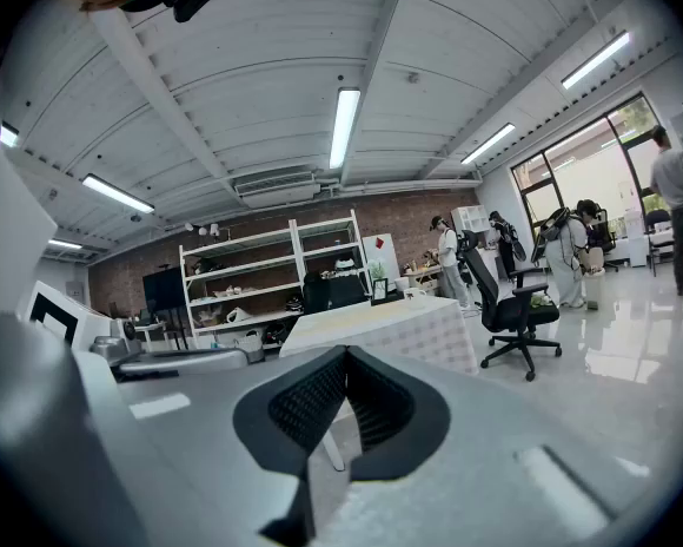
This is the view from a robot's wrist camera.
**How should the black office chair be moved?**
Push it gently by its backrest or armrest so it rolls on its casters.

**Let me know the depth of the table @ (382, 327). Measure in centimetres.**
69 cm

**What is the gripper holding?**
The gripper isn't holding anything.

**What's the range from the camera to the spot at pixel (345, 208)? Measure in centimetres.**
337 cm

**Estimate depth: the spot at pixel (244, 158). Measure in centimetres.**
205 cm

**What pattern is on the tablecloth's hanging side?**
The hanging side of the tablecloth has a checkered pattern.

